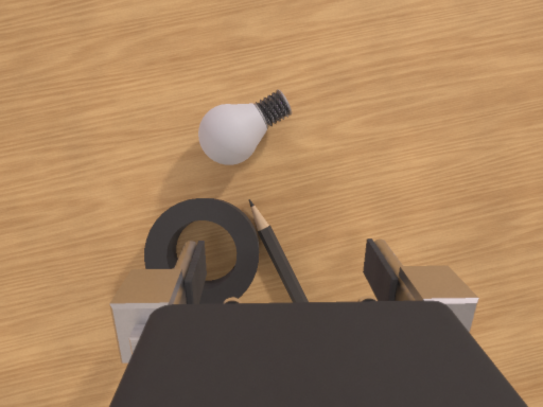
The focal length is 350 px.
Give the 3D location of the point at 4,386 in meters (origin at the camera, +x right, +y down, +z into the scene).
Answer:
(-0.135, 0.092, 0.178)

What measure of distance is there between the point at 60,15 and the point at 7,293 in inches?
5.60

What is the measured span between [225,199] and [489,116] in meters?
0.145

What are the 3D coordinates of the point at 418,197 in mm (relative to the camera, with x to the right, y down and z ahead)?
(77, -3, 184)

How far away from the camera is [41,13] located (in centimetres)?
17.7

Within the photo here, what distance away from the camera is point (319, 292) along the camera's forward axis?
183 mm

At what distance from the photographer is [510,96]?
185 millimetres

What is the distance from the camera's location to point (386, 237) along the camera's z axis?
0.184 m

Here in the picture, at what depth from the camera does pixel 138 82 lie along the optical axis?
0.586 ft

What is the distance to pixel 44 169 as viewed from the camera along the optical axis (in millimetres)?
178

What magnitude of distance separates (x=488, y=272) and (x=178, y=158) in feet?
0.565

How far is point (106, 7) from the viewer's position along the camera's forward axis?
17.8 centimetres

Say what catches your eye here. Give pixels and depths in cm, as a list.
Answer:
- bulb [240, 127]: 15.4 cm
- pencil [278, 257]: 17.5 cm

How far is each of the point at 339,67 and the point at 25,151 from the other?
165mm

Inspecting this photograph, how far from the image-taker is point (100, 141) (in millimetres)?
178
